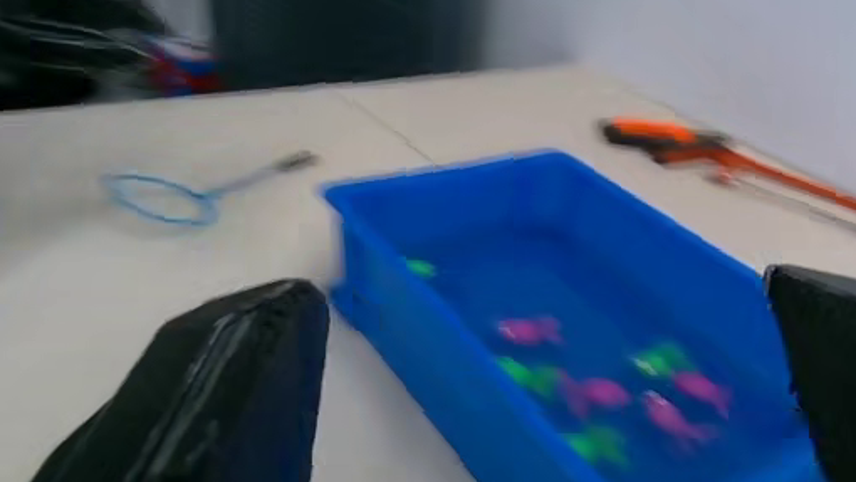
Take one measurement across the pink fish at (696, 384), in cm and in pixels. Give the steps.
Actual span ≈ 3.0 cm
Edge pixels: (678, 373), (727, 404)
Span in the image = √((727 - 678)² + (404 - 373)²) = 58 px
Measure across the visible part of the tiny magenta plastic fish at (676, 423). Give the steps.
Actual span ≈ 3.7 cm
Edge pixels: (641, 400), (704, 441)
Span in the image = √((704 - 641)² + (441 - 400)²) = 75 px
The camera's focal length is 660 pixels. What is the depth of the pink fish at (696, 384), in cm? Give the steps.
Depth = focal length × actual span / span in the image = 660 × 3.0 / 58 = 34.1 cm
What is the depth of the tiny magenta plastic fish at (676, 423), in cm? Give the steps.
Depth = focal length × actual span / span in the image = 660 × 3.7 / 75 = 32.6 cm
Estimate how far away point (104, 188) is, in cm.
49.7
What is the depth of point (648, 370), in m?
0.367
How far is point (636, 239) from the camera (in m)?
0.430
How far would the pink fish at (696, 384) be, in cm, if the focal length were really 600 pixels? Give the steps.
Depth = focal length × actual span / span in the image = 600 × 3.0 / 58 = 31.0 cm
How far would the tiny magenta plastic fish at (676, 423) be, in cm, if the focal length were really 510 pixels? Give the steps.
Depth = focal length × actual span / span in the image = 510 × 3.7 / 75 = 25.2 cm
